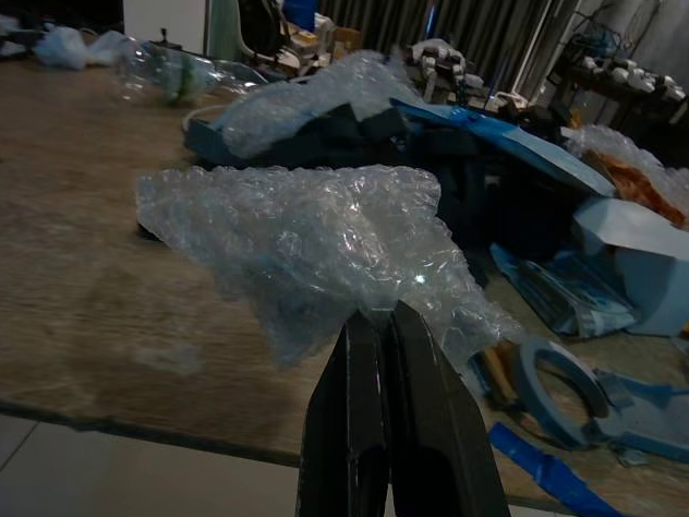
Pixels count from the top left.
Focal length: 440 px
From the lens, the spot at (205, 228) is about 13 cm away.
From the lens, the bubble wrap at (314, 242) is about 11 cm away.
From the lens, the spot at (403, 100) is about 37 cm away.
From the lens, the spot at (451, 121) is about 34 cm away.
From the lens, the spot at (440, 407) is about 7 cm away.
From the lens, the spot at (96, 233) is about 27 cm away.
